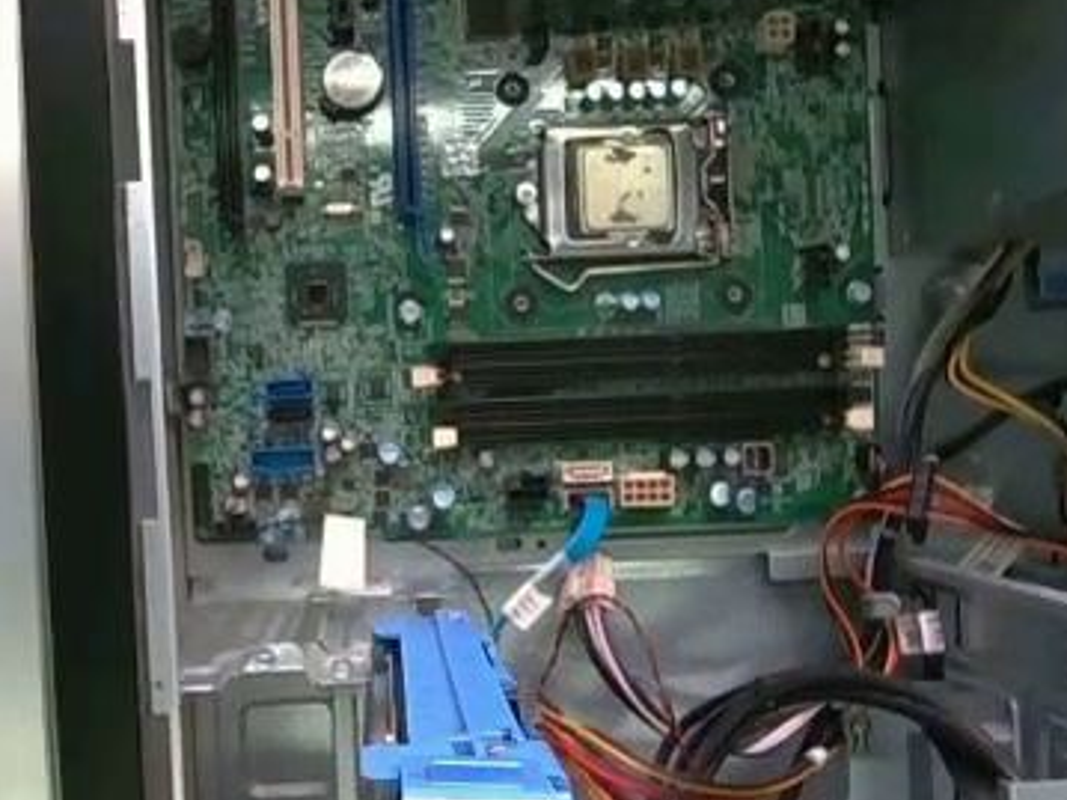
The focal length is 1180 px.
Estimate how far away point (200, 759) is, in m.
0.435
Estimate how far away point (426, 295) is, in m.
0.415
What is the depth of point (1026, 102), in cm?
32.6
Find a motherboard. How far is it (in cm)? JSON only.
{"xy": [524, 221], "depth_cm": 41.4}
